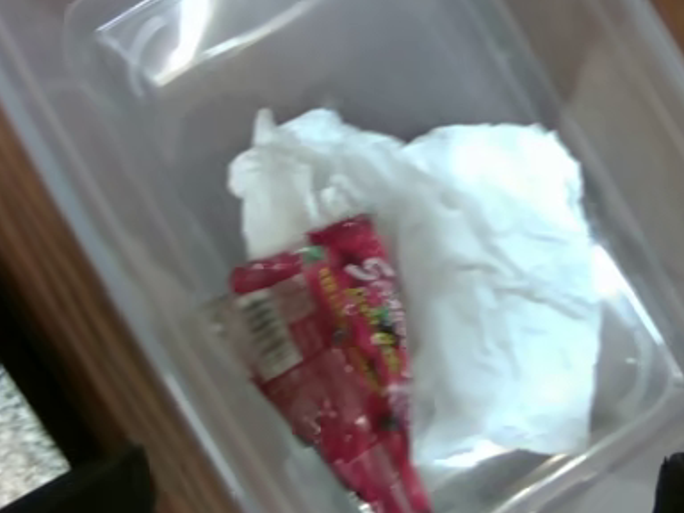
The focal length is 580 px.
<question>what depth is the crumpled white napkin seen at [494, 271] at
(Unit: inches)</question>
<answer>Around 9.9 in.</answer>
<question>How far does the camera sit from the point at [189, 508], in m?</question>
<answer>Around 0.274 m.</answer>
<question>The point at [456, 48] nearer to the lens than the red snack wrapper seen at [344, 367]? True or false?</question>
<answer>False.</answer>
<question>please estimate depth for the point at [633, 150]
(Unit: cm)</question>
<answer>Around 23.2 cm.</answer>
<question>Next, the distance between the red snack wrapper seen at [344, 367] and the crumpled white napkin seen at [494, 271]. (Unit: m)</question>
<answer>Around 0.082 m.</answer>
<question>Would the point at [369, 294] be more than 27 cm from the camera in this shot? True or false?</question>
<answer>False.</answer>
